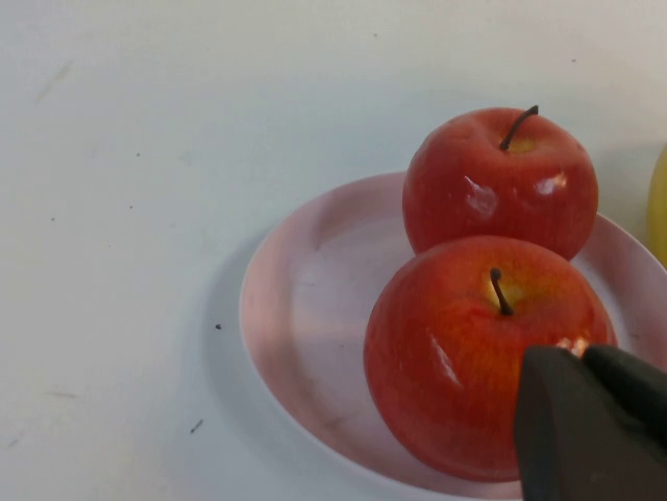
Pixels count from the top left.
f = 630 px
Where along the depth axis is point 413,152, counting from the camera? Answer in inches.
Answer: About 15.0 inches from the camera.
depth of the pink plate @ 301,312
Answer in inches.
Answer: It's 11.1 inches away.
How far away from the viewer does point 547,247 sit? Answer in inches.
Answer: I'd estimate 9.6 inches.
